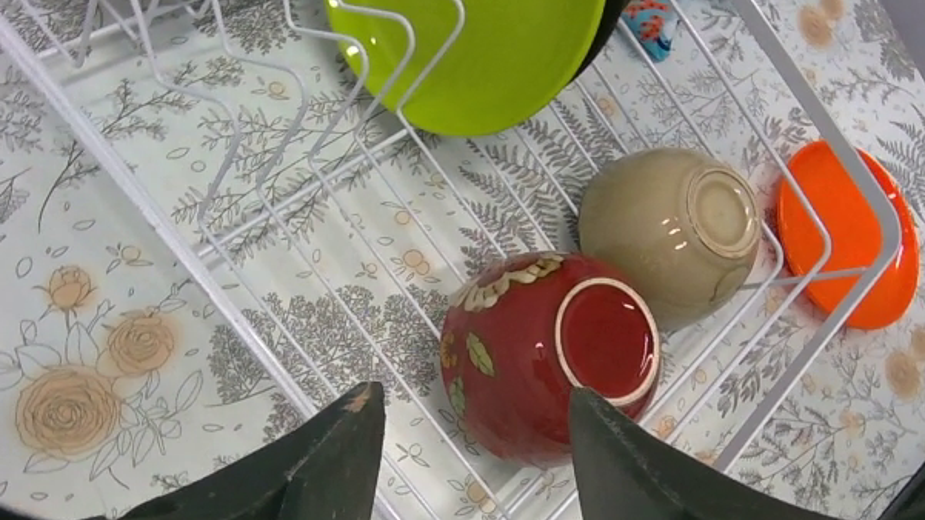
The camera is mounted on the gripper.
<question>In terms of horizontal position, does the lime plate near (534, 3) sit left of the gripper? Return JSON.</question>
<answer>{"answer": false}</answer>
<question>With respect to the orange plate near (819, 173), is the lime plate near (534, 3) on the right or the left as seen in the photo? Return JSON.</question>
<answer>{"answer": "left"}</answer>
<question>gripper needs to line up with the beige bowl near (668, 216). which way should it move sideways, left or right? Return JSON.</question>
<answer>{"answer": "right"}</answer>
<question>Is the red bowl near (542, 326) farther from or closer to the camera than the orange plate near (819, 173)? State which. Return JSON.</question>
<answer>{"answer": "closer"}</answer>
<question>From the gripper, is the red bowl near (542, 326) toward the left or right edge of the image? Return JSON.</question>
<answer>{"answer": "right"}</answer>
